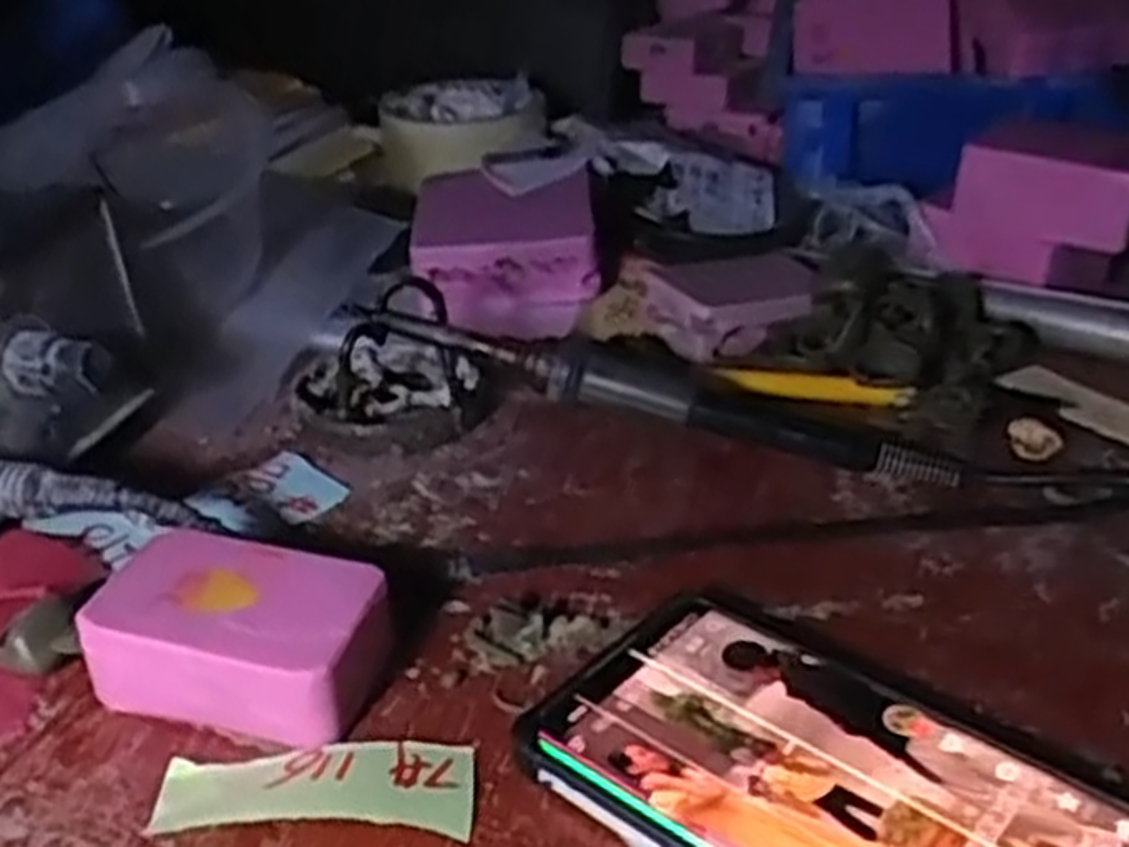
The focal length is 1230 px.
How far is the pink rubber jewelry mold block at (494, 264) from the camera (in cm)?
53.3
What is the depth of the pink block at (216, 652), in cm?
32.3
